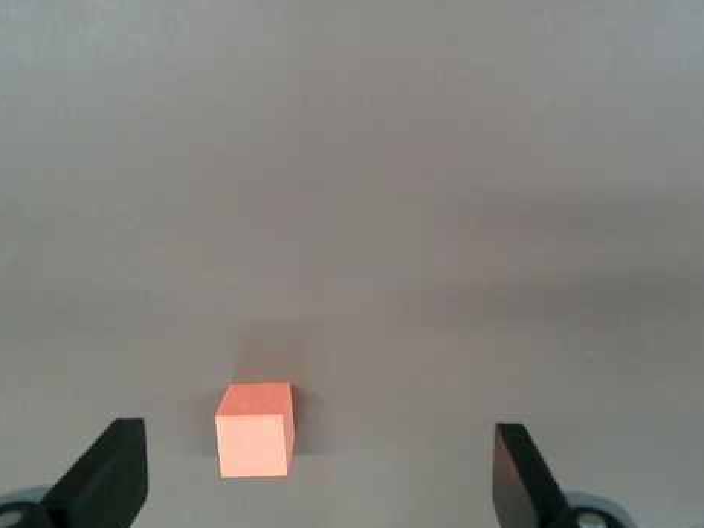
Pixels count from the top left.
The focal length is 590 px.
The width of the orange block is 68 mm.
